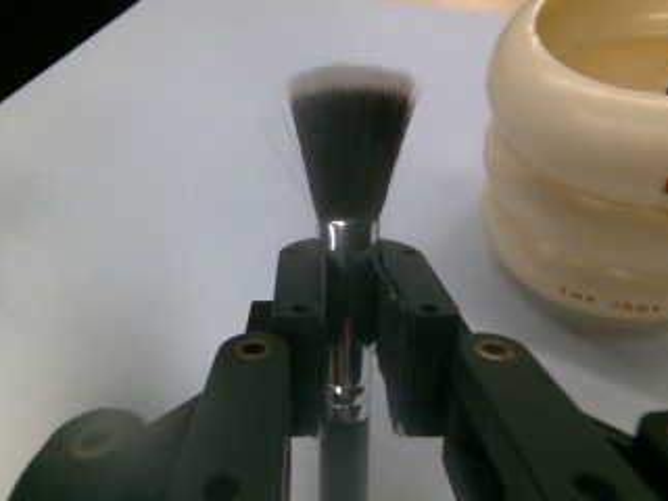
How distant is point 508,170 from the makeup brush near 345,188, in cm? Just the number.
10

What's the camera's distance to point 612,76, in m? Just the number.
0.18

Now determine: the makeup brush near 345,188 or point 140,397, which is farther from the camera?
point 140,397

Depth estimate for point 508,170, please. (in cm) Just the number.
16

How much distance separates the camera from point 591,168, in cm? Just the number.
13

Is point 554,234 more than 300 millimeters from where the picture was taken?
No

